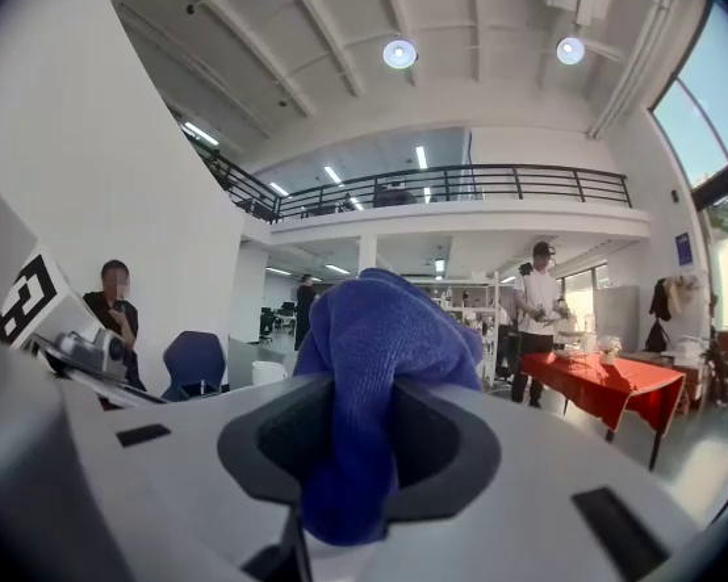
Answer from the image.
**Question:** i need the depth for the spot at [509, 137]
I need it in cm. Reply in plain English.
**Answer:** Along the camera's viewing axis, the spot at [509, 137] is 276.3 cm out.

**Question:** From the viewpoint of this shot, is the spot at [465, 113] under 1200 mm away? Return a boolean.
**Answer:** false

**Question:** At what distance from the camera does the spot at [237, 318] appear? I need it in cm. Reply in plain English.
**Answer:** The spot at [237, 318] sits 458.9 cm from the camera.

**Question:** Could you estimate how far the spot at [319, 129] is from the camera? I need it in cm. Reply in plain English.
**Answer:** The camera is separated from the spot at [319, 129] by 410.6 cm.

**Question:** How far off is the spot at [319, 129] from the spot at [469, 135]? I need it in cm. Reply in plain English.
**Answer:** The straight-line distance between the spot at [469, 135] and the spot at [319, 129] is 374.3 cm.

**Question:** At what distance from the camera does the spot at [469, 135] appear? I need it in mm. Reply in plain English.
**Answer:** The estimated depth of the spot at [469, 135] from the camera is 3591 mm.

